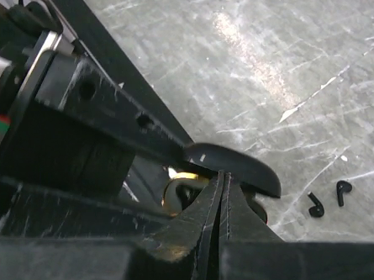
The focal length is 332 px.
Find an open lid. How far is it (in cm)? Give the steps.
Location: (238, 166)
Opposite edges: (189, 144), (280, 186)
Apparent span = sqrt((280 - 189)^2 + (186 - 144)^2) = 100 px
True span ≈ 5.3 cm
Distance = focal length * true span / apparent span = 332 * 5.3 / 100 = 17.6 cm
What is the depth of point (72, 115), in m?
0.123
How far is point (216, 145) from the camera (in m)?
0.164
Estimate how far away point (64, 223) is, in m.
0.130
